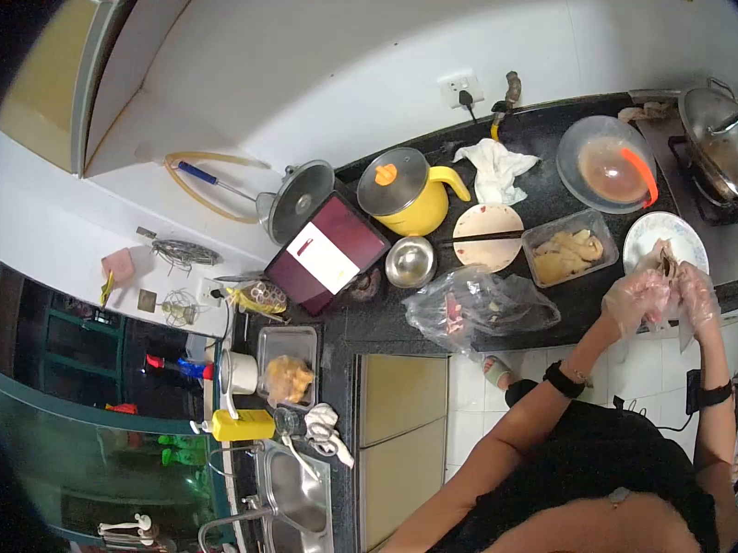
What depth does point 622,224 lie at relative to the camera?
0.39 metres

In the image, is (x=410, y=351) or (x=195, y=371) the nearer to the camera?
(x=410, y=351)

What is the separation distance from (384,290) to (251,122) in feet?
2.25

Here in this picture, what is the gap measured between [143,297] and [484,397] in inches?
55.87

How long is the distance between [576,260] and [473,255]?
22.0cm

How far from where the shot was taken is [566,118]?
1.538ft

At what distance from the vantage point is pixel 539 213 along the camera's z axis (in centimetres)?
51.5

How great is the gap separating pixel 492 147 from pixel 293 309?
0.70m

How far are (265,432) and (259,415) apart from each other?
5.8 cm

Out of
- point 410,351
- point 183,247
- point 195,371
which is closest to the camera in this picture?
point 410,351

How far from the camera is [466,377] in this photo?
47.62 inches

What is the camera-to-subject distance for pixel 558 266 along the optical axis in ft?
1.45

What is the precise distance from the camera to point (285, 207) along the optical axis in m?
0.70

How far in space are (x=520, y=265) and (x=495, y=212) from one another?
13.3cm

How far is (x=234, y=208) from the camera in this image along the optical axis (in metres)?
0.69

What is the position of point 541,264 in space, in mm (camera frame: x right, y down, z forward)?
(316, -22, 452)

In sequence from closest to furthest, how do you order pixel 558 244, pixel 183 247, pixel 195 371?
1. pixel 558 244
2. pixel 183 247
3. pixel 195 371

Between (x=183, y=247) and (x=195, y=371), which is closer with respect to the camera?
(x=183, y=247)

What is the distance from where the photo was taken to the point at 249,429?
67.4 centimetres

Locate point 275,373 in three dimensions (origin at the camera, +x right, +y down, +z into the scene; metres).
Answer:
(-0.247, 0.250, 0.683)

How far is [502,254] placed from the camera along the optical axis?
1.727ft

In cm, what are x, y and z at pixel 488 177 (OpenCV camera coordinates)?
(27.0, -22.9, 57.7)
